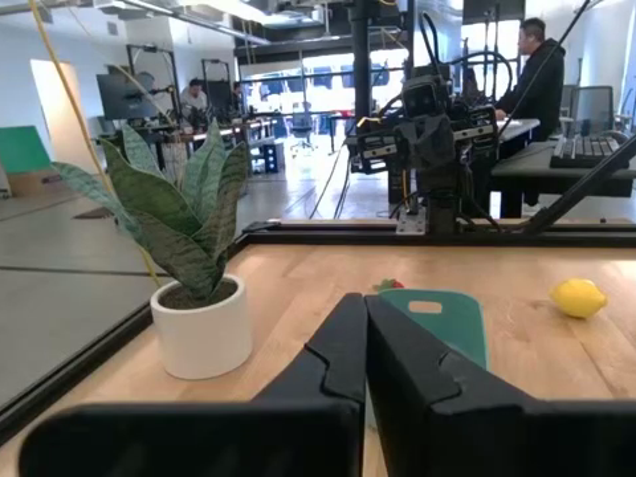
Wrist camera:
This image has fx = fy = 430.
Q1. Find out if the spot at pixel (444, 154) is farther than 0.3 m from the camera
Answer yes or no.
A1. yes

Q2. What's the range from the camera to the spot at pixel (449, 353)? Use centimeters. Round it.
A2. 7

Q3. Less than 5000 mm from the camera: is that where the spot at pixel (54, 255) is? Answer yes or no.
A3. yes

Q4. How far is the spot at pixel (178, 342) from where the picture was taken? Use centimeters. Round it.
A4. 41

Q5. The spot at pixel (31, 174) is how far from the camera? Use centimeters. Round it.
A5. 535

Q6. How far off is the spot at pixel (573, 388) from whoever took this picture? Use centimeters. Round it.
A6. 36

